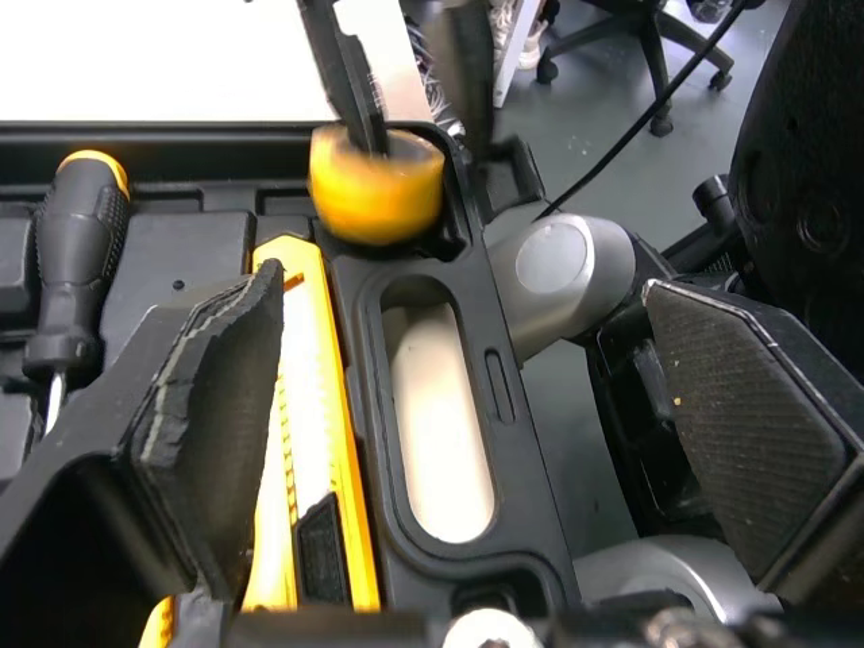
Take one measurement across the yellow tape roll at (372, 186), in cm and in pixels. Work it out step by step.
True span ≈ 4.9 cm
Endpoints: (309, 182), (441, 192)
Apparent span = √((441 - 309)² + (192 - 182)²) = 132 px
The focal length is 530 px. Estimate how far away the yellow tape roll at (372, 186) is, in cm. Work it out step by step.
Distance = focal length × true span / apparent span = 530 × 4.9 / 132 = 19.7 cm
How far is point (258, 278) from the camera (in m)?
0.092
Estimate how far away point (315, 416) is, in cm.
16.9
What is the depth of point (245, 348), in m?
0.076
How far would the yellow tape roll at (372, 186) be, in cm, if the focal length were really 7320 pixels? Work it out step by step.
Distance = focal length × true span / apparent span = 7320 × 4.9 / 132 = 271.7 cm
